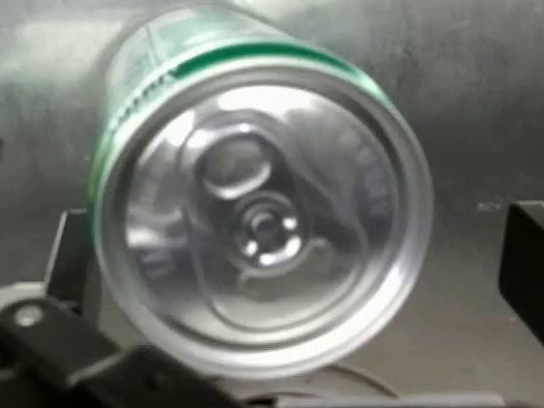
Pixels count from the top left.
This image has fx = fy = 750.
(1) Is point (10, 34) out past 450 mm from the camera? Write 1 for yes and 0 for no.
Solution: 0
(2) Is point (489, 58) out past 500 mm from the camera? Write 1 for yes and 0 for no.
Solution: 0
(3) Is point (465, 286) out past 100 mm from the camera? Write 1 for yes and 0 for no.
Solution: 1
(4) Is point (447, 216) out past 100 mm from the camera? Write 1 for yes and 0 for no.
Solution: 1
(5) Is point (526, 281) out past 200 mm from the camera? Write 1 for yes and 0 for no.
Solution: 0
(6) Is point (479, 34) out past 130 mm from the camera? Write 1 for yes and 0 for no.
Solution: 1
